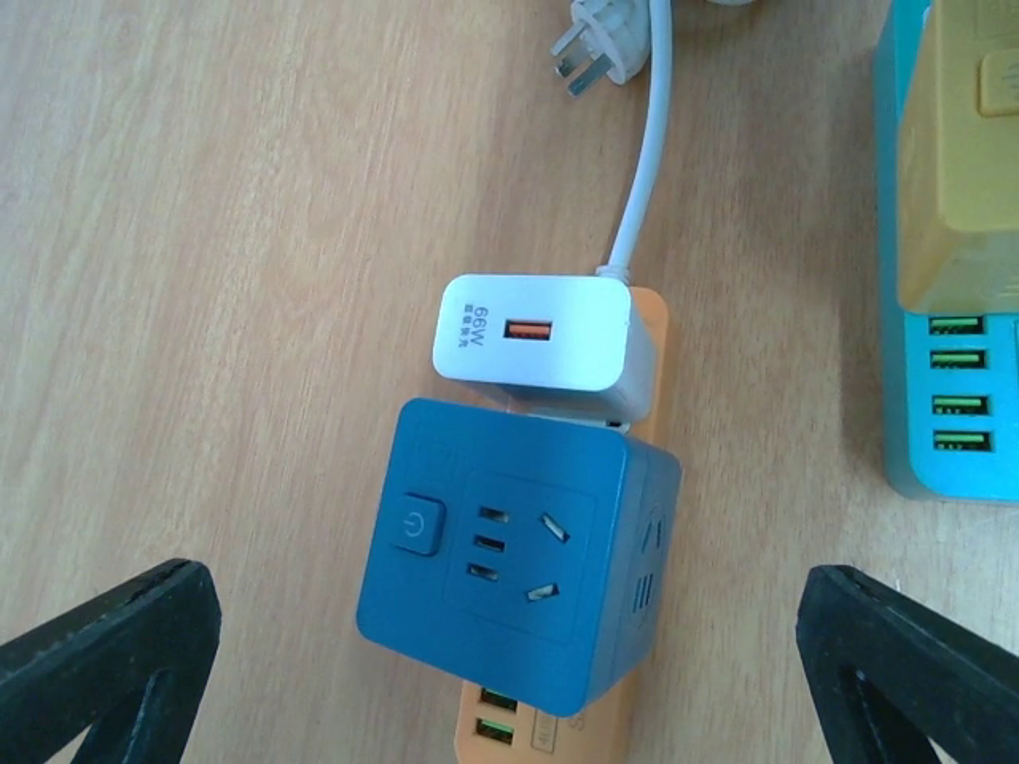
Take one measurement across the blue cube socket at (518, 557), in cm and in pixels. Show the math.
True size ≈ 5.8 cm
Opposite edges: (492, 687), (547, 419)
Apparent size = √((547 - 492)² + (687 - 419)²) = 274 px
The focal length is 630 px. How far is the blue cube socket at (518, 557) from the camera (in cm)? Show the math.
Depth = focal length · true size / apparent size = 630 · 5.8 / 274 = 13.3 cm
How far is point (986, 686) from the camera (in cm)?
6.0
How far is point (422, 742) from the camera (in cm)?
22.8
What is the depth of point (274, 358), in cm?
28.7
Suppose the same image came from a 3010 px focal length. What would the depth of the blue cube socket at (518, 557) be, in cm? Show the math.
Depth = focal length · true size / apparent size = 3010 · 5.8 / 274 = 63.7 cm
